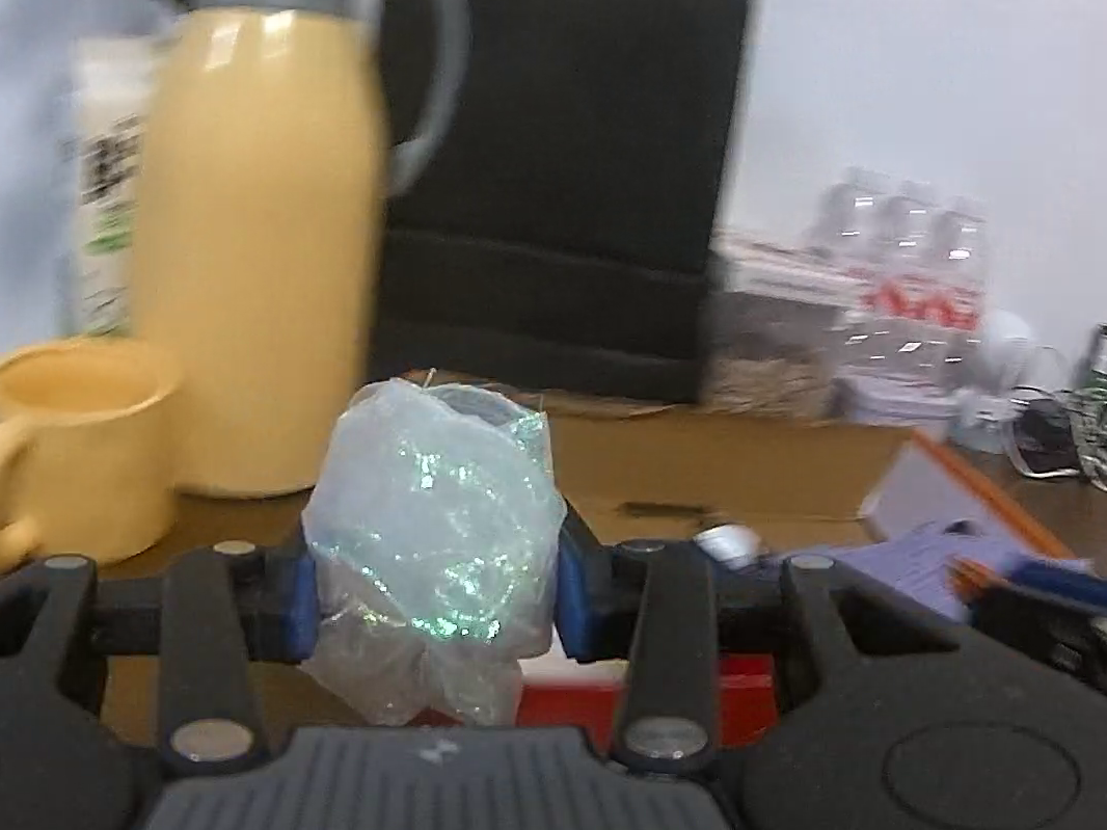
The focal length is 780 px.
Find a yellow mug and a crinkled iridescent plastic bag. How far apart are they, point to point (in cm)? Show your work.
Yellow mug: pixel (69, 471), depth ≈ 30.2 cm
Crinkled iridescent plastic bag: pixel (432, 517), depth ≈ 12.3 cm
Offset in the image plane ≈ 16.1 cm
Depth offset = 30.2 - 12.3 = 17.9 cm
Straight-line distance = √(offset in the image plane² + depth offset²) = √(16.1² + 17.9²) = 24.1 cm
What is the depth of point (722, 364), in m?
0.529
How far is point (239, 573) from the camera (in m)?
0.102
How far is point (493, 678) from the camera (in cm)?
11.7
